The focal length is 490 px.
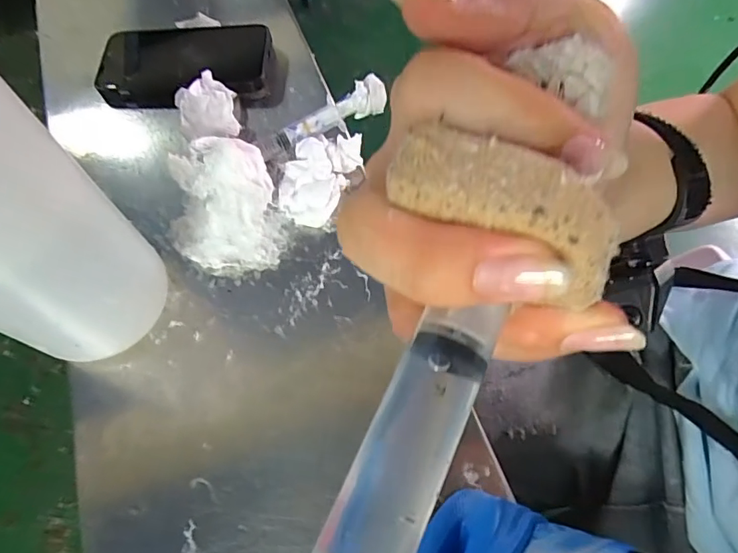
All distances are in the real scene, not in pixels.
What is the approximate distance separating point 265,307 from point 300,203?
8.1 cm

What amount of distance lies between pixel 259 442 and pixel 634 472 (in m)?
0.29

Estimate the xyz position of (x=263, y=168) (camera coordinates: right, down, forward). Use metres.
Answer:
(-0.074, -0.075, 0.341)

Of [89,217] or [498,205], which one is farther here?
[89,217]

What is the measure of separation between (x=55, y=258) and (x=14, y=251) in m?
0.02

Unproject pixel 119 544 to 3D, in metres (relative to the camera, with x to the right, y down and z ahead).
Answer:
(-0.141, 0.151, 0.275)

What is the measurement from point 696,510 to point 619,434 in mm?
66

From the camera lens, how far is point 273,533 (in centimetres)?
27.4

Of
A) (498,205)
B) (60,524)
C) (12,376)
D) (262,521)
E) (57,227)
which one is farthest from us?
(12,376)

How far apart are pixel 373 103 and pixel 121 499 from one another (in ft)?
1.04

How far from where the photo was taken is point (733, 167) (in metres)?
0.26

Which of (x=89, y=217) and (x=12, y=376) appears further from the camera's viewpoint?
(x=12, y=376)

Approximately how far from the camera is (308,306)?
13.06 inches

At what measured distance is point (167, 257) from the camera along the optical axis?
0.35m

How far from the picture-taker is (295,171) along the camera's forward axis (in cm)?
36.5

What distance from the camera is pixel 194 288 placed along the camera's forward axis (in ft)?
1.12

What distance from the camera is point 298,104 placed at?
415 mm

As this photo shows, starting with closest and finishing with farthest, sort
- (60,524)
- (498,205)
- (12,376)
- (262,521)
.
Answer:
(498,205), (262,521), (60,524), (12,376)

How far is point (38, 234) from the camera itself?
23.7 cm

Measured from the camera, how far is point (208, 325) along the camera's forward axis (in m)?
0.33

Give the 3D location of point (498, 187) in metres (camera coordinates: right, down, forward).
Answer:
(0.023, -0.016, 0.086)

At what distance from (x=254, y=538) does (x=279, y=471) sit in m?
0.04

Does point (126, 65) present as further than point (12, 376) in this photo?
Yes
